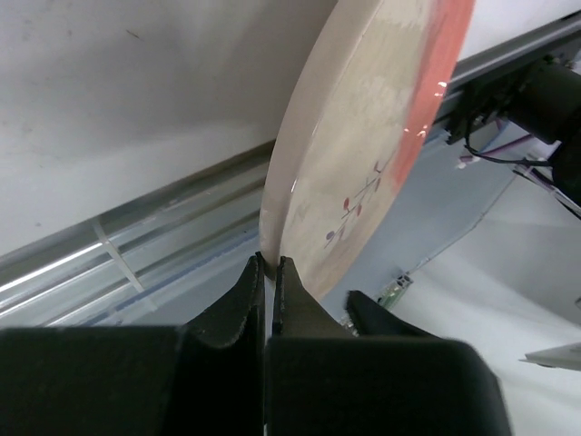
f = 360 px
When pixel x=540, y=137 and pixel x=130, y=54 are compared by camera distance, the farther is pixel x=540, y=137.
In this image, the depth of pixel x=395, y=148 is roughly 247 mm.
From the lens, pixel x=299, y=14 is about 157 mm away.
